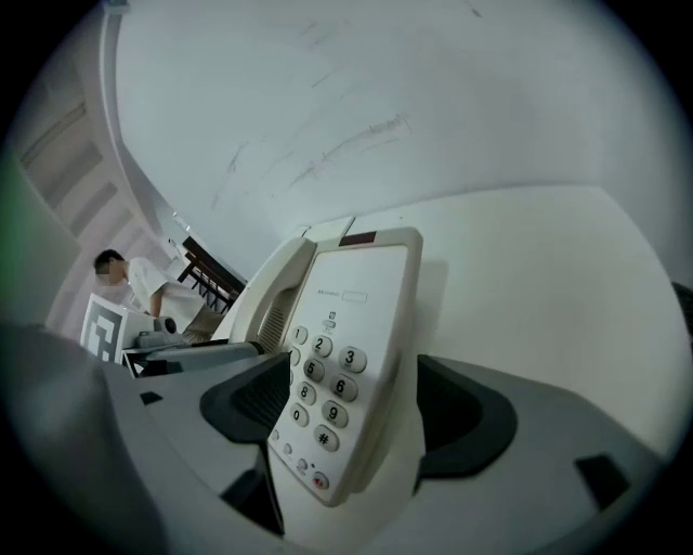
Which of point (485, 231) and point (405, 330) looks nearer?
point (405, 330)

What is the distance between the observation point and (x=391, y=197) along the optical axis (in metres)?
0.293

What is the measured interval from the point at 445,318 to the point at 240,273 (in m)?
1.390

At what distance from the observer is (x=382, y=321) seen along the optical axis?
0.336 feet

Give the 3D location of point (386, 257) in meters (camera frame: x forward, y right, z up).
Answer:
(0.124, 0.029, 0.015)

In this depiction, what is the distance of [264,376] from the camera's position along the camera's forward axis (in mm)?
62

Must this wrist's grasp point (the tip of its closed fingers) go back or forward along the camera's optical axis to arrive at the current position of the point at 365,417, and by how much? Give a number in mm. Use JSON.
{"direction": "back", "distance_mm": 27}

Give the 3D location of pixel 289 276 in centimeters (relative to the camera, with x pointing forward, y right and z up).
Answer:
(15.5, -5.7, 0.0)

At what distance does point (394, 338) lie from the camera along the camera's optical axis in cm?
9.5

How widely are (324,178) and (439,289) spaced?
30.9cm

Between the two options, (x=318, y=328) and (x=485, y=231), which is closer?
(x=318, y=328)

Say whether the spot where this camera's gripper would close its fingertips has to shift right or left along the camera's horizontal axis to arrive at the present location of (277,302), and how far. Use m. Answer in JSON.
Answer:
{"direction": "left", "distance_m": 0.068}

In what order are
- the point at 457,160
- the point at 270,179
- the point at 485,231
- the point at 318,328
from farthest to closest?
the point at 270,179 → the point at 457,160 → the point at 485,231 → the point at 318,328

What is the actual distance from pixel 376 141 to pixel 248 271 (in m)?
1.108

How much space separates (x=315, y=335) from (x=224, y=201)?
68.4 cm

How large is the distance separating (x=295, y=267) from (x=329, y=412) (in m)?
0.128

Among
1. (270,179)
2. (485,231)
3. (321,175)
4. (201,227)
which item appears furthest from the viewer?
(201,227)

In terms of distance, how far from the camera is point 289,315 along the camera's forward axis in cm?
15.2

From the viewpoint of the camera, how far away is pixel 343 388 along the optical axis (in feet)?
0.310

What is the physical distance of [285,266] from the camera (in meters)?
0.151

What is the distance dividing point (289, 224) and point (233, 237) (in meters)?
0.479

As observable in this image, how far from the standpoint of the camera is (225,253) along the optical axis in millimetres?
957

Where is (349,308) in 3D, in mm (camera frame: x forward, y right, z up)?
(120, 1, -23)

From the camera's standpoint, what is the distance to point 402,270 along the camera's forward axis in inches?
4.41

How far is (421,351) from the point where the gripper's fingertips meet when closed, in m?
0.078

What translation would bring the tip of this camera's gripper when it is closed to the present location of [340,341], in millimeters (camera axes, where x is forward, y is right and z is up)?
(4, 2, 7)
